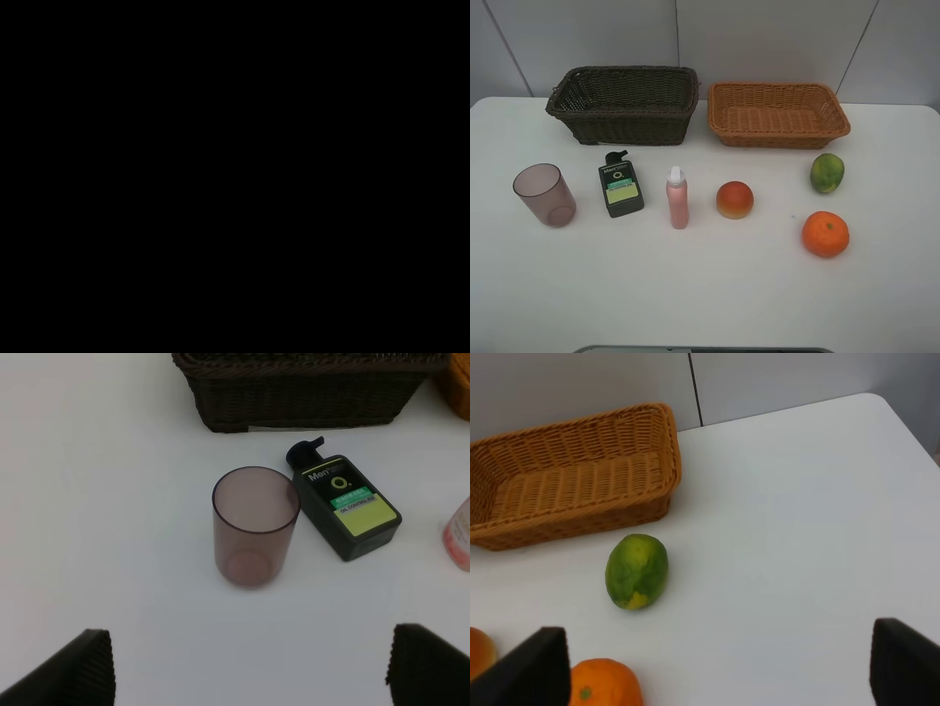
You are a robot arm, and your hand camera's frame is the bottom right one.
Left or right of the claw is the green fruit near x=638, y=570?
Left

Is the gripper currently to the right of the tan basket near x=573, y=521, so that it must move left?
Yep

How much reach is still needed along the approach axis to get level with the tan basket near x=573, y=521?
0.388 meters

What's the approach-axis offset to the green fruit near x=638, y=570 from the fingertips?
0.290 meters

